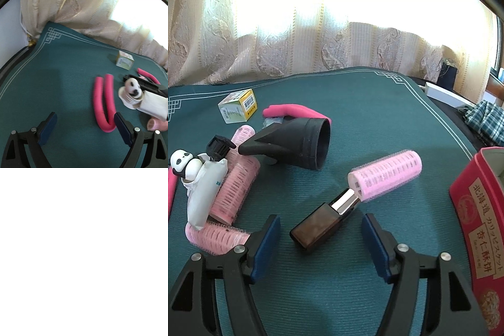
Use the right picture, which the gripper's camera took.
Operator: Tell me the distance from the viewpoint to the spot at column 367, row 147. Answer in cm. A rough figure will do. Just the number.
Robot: 18
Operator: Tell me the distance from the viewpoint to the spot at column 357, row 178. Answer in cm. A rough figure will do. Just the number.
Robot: 12
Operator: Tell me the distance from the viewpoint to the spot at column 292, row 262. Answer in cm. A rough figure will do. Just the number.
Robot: 10
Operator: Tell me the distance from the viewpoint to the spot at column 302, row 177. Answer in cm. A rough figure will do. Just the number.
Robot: 15
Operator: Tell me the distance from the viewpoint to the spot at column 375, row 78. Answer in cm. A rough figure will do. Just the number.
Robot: 33
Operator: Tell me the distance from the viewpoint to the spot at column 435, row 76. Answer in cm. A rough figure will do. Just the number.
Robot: 42
